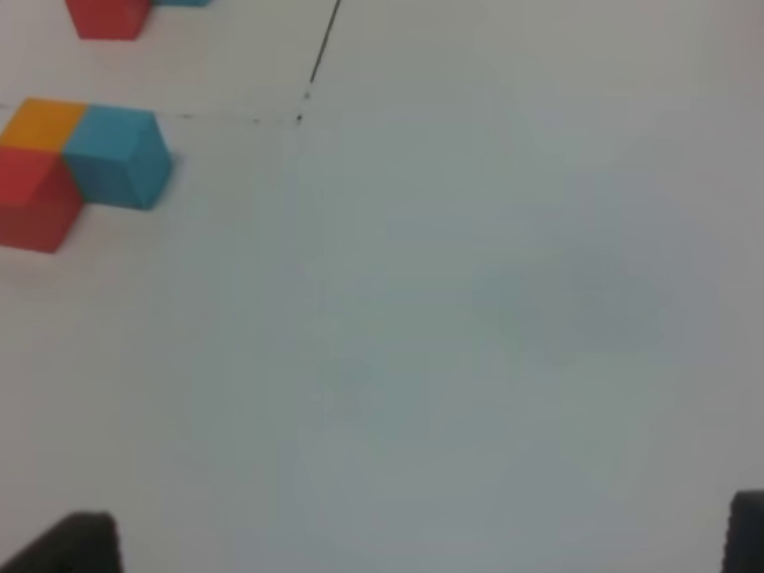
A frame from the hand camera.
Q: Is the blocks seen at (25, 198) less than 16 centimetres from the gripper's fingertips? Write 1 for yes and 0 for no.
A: 0
